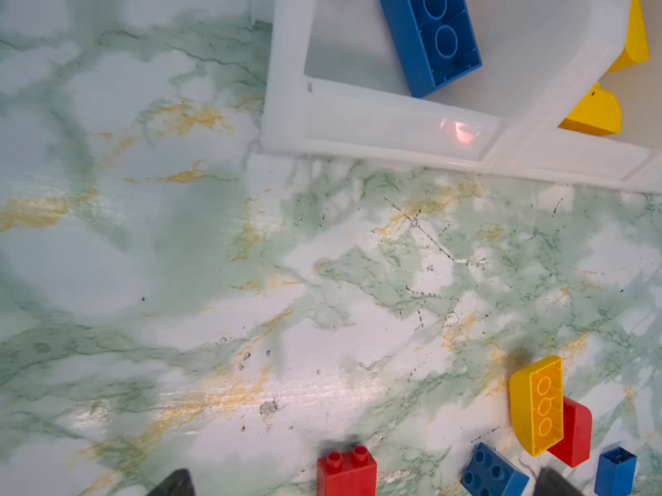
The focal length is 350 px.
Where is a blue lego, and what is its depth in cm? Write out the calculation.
Pixel: (431, 31)
Opposite edges: (396, 50), (471, 25)
Apparent size = √((471 - 396)² + (50 - 25)²) = 79 px
True size ≈ 3.7 cm
Depth = focal length × true size / apparent size = 350 × 3.7 / 79 = 16.4 cm
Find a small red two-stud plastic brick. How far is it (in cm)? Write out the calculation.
Pixel: (345, 472)
Opposite edges: (317, 492), (375, 494)
Apparent size = √((375 - 317)² + (494 - 492)²) = 58 px
True size ≈ 3.5 cm
Depth = focal length × true size / apparent size = 350 × 3.5 / 58 = 21.1 cm
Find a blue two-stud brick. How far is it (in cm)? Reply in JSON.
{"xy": [617, 463], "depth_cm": 31.7}
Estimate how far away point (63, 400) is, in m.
0.148
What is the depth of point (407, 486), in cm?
23.6
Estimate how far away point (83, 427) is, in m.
0.152
